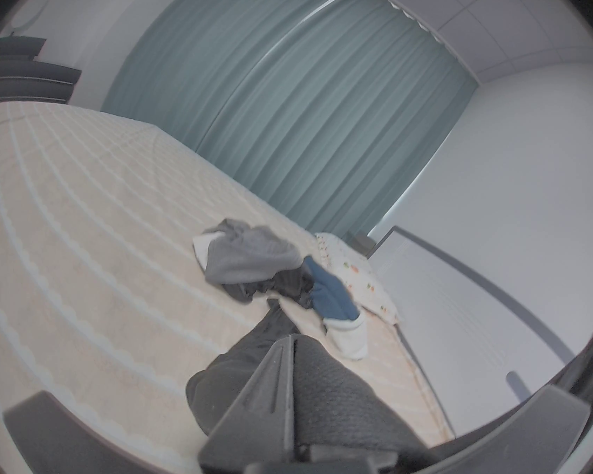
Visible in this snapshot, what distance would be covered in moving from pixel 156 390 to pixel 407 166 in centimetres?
194.7

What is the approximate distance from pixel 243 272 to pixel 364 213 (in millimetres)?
1518

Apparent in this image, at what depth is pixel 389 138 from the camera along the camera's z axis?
1386 millimetres

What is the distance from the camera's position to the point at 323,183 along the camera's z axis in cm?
151.0

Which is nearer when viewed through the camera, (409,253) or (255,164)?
(409,253)

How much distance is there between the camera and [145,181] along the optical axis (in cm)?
42.7

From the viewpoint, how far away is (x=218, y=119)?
1.33 meters

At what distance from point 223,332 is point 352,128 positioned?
1.64m

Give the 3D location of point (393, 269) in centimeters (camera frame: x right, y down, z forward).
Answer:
(59.6, 19.7, 103.0)

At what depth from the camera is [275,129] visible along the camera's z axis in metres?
1.37

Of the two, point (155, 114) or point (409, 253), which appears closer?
point (409, 253)

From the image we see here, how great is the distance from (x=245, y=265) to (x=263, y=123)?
143.3 centimetres

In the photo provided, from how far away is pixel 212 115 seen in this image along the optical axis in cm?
131.4

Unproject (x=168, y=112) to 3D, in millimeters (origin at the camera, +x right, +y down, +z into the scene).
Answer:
(-1174, -1169, 1282)

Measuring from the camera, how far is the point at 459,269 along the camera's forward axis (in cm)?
64.4

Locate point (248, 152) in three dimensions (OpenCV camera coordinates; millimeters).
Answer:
(-399, -705, 1424)

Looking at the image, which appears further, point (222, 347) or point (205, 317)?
point (205, 317)

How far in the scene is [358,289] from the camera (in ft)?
2.39

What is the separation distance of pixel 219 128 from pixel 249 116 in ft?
0.89

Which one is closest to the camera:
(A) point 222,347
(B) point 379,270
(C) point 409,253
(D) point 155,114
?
(A) point 222,347

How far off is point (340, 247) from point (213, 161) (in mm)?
1272

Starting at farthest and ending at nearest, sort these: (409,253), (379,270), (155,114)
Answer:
1. (155,114)
2. (379,270)
3. (409,253)

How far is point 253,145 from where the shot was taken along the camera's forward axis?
1407mm
